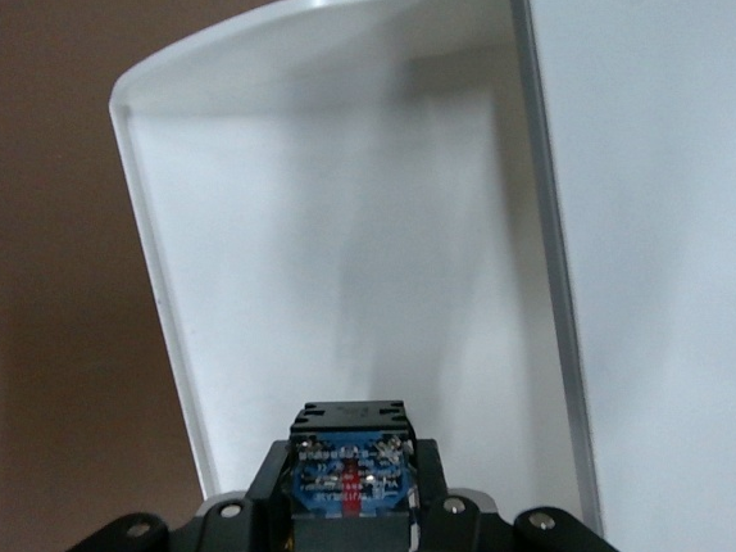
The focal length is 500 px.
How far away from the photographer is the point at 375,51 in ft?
0.649

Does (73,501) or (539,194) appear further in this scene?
(73,501)

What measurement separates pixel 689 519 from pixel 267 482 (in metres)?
0.128

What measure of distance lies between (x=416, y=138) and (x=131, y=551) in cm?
19.4

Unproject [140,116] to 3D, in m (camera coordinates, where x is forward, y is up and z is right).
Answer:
(0.193, 0.061, -0.087)

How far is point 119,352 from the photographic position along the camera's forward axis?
0.419 meters

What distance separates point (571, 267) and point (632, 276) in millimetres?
19

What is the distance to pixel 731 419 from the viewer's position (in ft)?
0.474

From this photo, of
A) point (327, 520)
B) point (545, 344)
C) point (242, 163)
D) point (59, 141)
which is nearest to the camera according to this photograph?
point (327, 520)

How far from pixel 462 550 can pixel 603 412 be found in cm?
7.2

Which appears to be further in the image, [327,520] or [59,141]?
[59,141]

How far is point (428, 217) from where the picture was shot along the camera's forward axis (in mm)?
243

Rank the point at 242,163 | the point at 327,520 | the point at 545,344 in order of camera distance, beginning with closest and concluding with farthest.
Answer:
the point at 327,520
the point at 242,163
the point at 545,344

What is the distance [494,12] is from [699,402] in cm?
14.5

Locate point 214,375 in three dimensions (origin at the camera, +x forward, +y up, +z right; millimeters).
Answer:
(224, -45, -69)

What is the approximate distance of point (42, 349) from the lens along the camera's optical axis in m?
0.415

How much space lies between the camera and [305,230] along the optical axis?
0.797 ft

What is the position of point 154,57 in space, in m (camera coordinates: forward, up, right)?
(0.166, 0.072, -0.070)

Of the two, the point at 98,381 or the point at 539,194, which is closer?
the point at 539,194

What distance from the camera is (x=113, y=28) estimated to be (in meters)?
0.399

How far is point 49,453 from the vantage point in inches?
16.61

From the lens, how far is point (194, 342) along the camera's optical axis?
0.714 feet

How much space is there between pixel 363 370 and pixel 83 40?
353 millimetres
